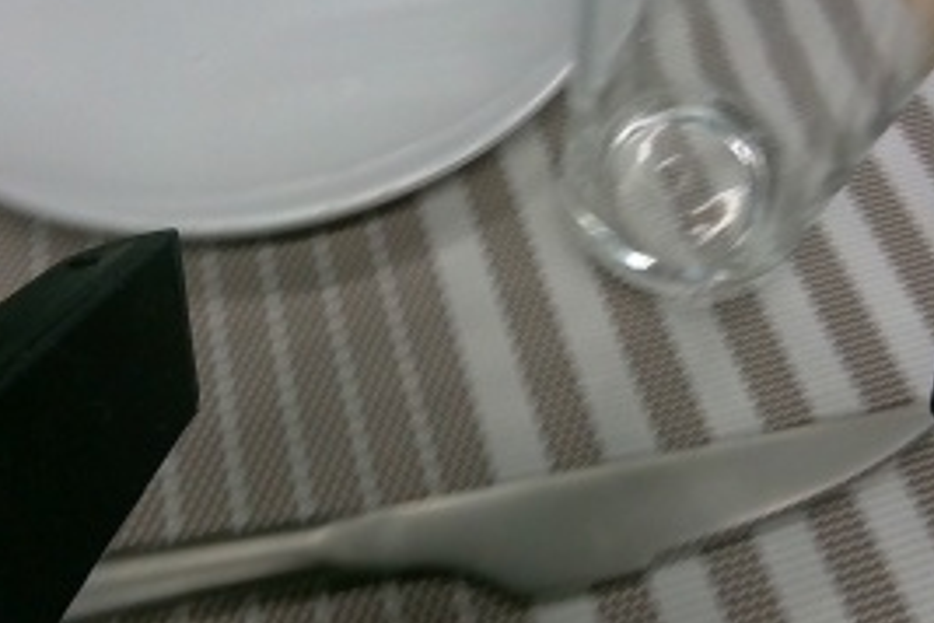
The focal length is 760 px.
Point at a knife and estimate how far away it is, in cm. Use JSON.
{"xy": [540, 537], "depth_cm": 14.3}
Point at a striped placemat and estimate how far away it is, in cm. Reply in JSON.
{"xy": [428, 358], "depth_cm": 16.5}
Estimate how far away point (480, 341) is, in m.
0.167
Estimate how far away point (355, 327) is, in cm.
16.8
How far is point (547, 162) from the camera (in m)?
0.189
